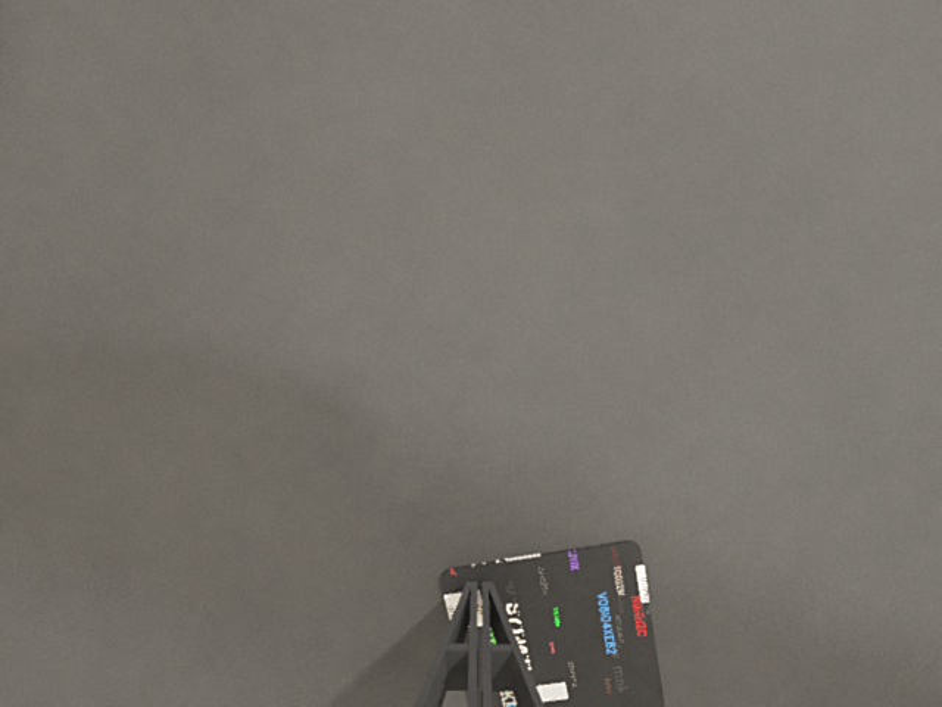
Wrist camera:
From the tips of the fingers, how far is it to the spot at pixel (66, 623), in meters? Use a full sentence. From the end effector fingertips to the spot at pixel (66, 623) it is 0.121 m.
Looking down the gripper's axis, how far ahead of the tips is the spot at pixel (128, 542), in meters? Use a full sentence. Along the tool axis, the spot at pixel (128, 542) sits beyond the tool tip by 0.005 m.
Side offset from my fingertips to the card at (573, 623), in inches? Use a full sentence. The horizontal offset in the image from the tool tip to the card at (573, 623) is 1.0 in right.
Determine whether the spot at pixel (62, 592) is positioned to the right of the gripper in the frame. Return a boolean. False
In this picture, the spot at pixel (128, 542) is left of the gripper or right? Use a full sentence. With the gripper as reference, the spot at pixel (128, 542) sits to the left.
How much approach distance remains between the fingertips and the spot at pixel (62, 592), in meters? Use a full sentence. Projected onto the approach axis, the distance from the fingertips to the spot at pixel (62, 592) comes to 0.006 m.
